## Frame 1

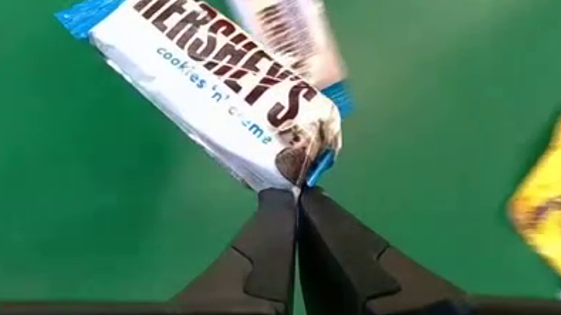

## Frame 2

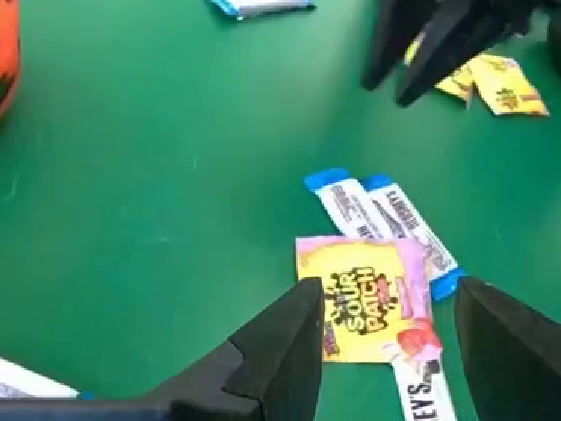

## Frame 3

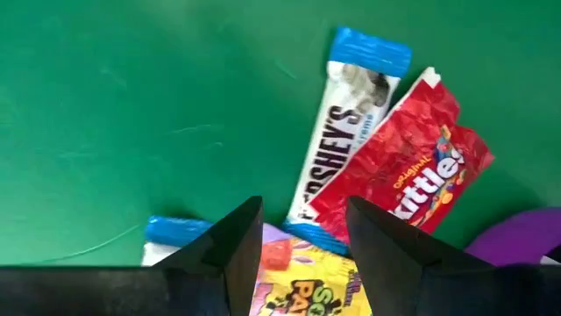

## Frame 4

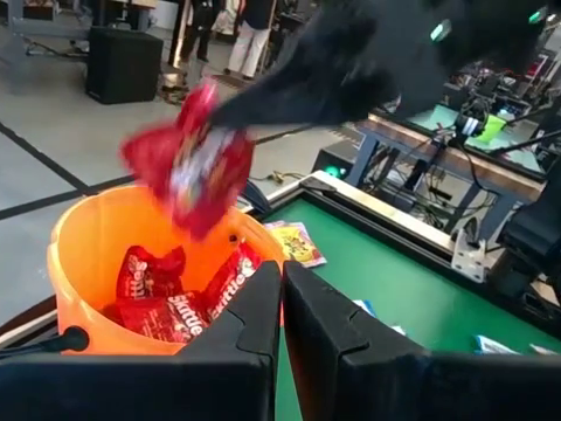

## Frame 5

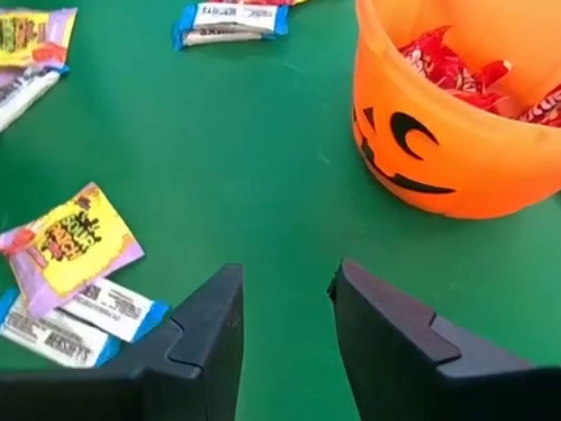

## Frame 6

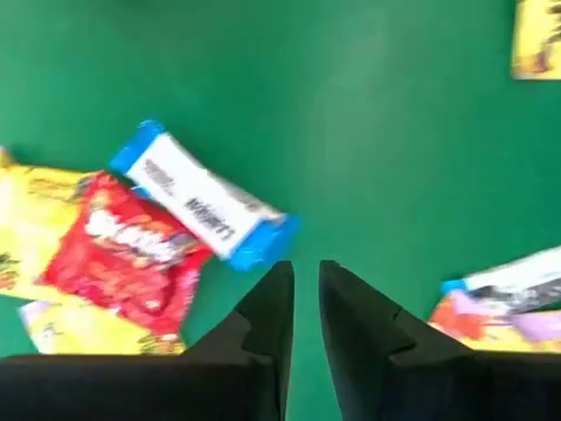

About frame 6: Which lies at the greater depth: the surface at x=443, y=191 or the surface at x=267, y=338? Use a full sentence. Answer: Of the surface at x=443, y=191 and the surface at x=267, y=338, the more distant from the viewpoint is the surface at x=443, y=191.
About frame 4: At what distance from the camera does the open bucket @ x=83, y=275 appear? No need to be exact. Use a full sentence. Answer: Along the camera's viewing axis, the open bucket @ x=83, y=275 is 30cm out.
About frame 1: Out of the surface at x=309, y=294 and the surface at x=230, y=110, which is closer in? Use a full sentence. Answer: Looking at the surface at x=309, y=294 and the surface at x=230, y=110, the camera sits closer to the surface at x=309, y=294.
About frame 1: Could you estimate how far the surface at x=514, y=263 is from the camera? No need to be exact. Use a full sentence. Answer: The distance from the camera to the surface at x=514, y=263 is 22cm.
